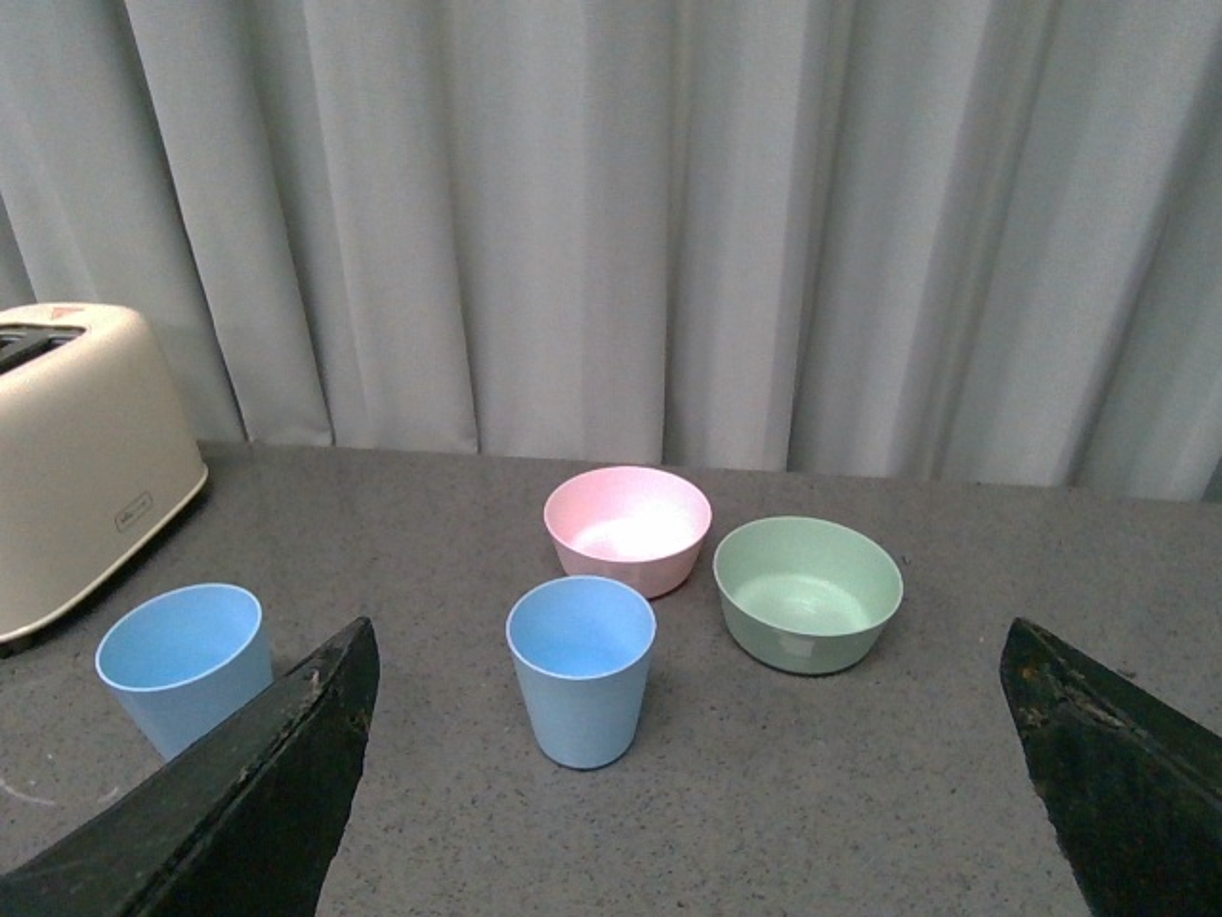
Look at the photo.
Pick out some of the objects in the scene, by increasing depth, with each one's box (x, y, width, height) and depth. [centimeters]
1. blue plastic cup: [95, 583, 178, 177]; 41.1 cm
2. blue plastic cup: [506, 575, 151, 195]; 43.9 cm
3. cream toaster: [0, 304, 208, 347]; 52.4 cm
4. green bowl: [714, 516, 189, 158]; 53.3 cm
5. gray curtain: [0, 0, 1222, 499]; 58.6 cm
6. pink bowl: [544, 466, 168, 132]; 59.5 cm

